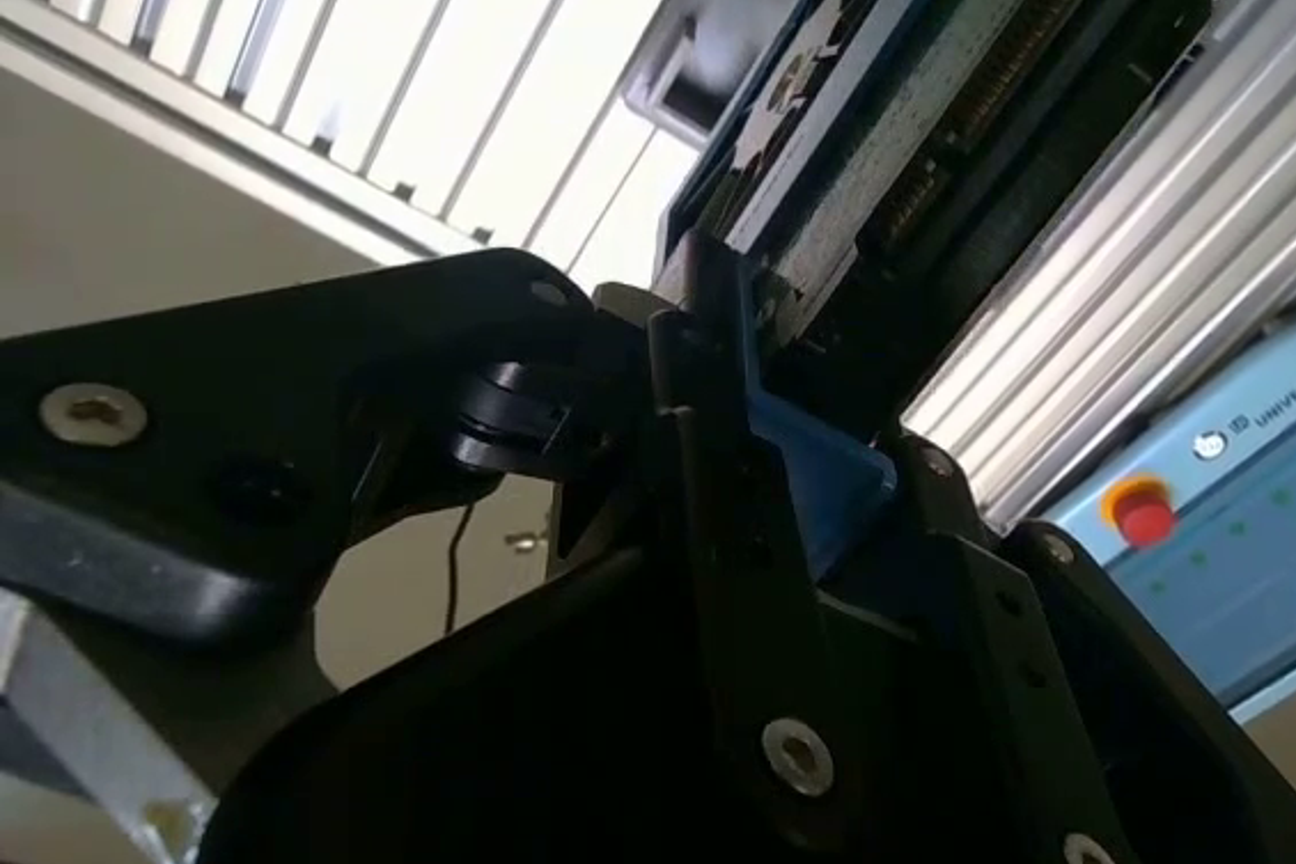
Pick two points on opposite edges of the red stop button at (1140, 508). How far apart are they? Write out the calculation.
True size ≈ 2.9 cm
Edges: (1131, 490), (1157, 541)
Apparent size = √((1157 − 1131)² + (541 − 490)²) = 57 px
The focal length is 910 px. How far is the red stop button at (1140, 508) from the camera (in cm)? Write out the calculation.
Distance from the camera = focal length × true size ÷ apparent size = 910 × 2.9 ÷ 57 = 46.3 cm
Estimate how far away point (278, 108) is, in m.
0.400
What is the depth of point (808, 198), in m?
0.148
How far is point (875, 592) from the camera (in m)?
0.112
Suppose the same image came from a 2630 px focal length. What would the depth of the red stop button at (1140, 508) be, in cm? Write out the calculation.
Distance from the camera = focal length × true size ÷ apparent size = 2630 × 2.9 ÷ 57 = 133.8 cm
